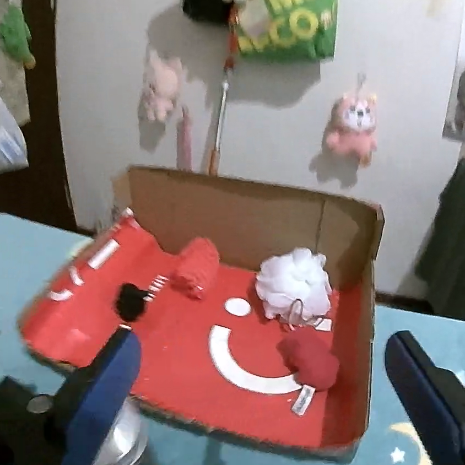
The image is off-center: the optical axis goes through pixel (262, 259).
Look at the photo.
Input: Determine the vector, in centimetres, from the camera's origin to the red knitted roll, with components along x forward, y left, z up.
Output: (42.0, 7.8, -3.0)
